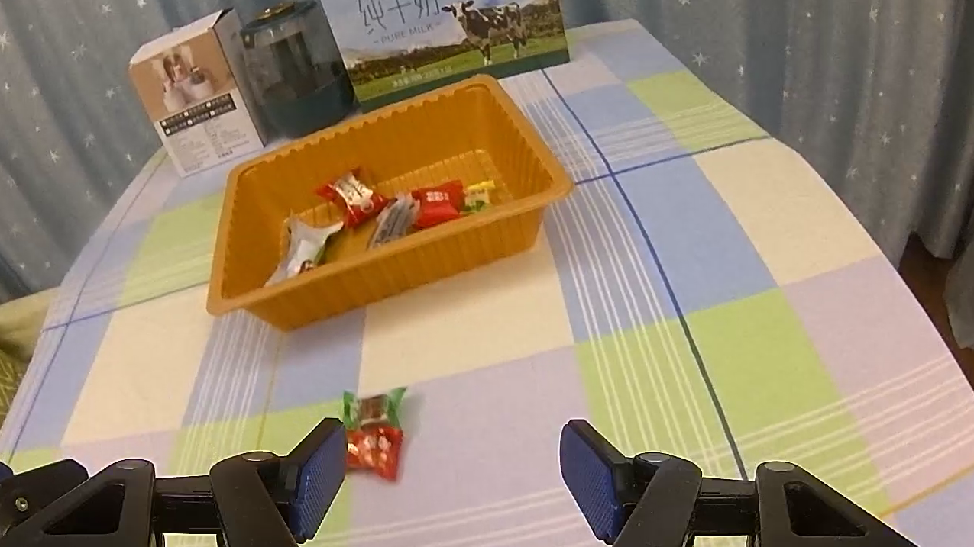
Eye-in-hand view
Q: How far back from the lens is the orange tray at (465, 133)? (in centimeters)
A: ~53.4 centimeters
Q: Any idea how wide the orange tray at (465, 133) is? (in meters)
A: ~0.270 meters
